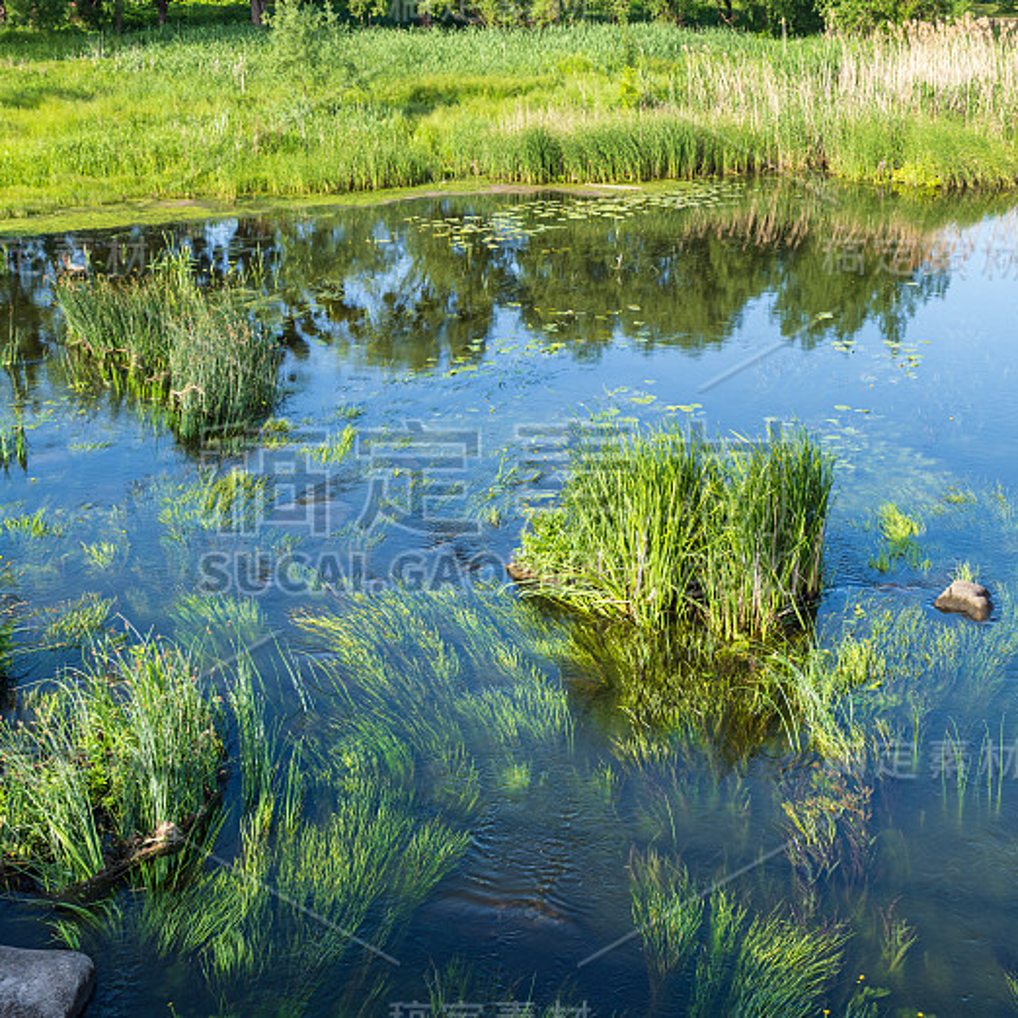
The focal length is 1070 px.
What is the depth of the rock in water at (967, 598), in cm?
609.8
